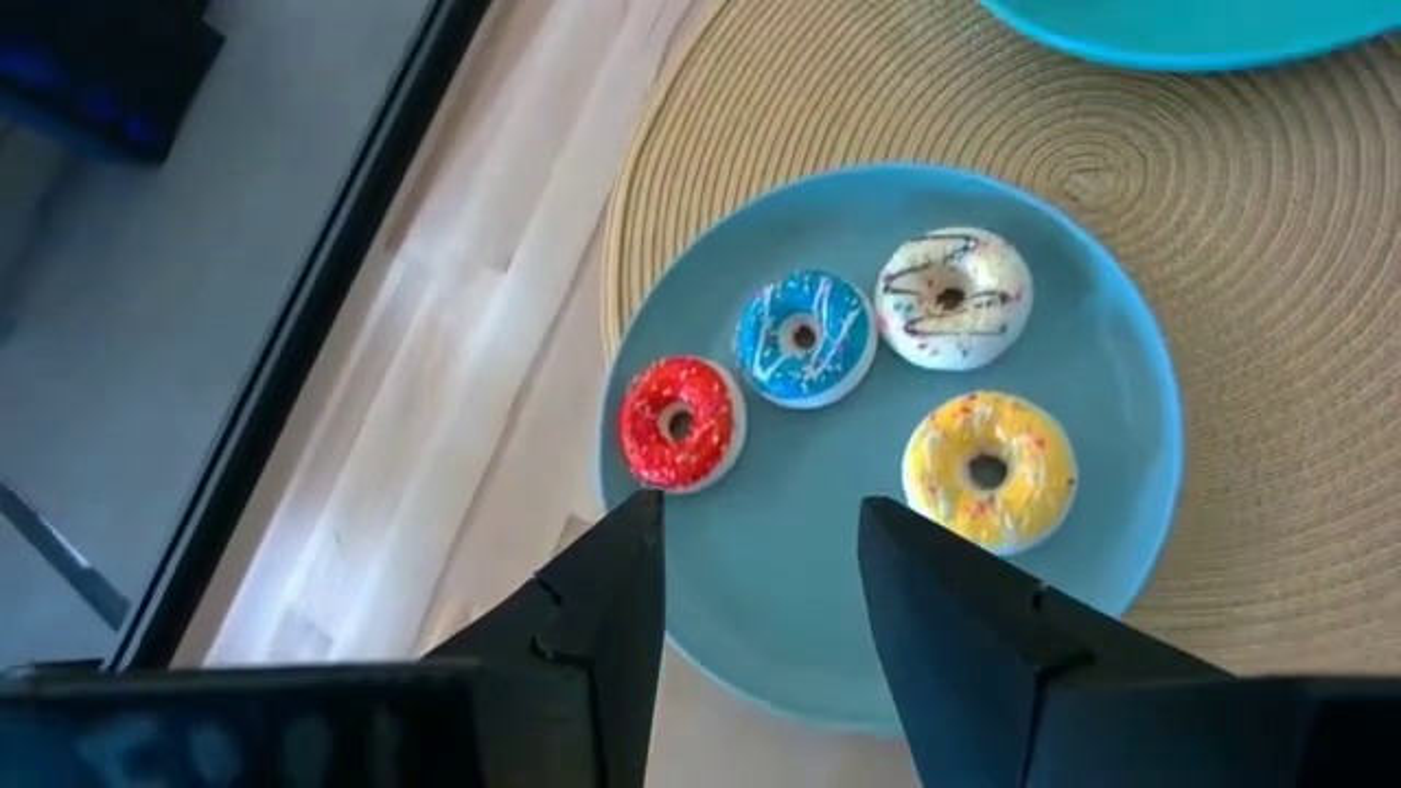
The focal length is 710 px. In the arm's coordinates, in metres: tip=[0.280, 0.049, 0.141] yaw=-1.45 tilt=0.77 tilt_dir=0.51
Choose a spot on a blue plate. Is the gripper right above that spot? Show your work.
Blue plate: at (767, 609)
Where the gripper would land: (884, 597)
Gap right in the image ~ -0.039 m
Gap up in the image ~ -0.003 m
Image right, in the arm's axes = (cos(yaw), sin(yaw)) = (cos(-1.45), sin(-1.45)) = (0.121, -0.993)
Image up, in the arm's axes = (-sin(yaw), cos(yaw)) = (0.993, 0.121)
Move = gap right * image right + gap up * image up = -0.039 * (0.121, -0.993) + (-0.003) * (0.993, 0.121) = (-0.008, 0.038) m
Target = tip + move = (0.280, 0.049) + (-0.008, 0.038) = (0.272, 0.087) m
Distance to move = sqrt((-0.008)**2 + 0.038**2) = 0.039 m
Lined up (within 0.02 m)? 0.039 >= 0.02, so no
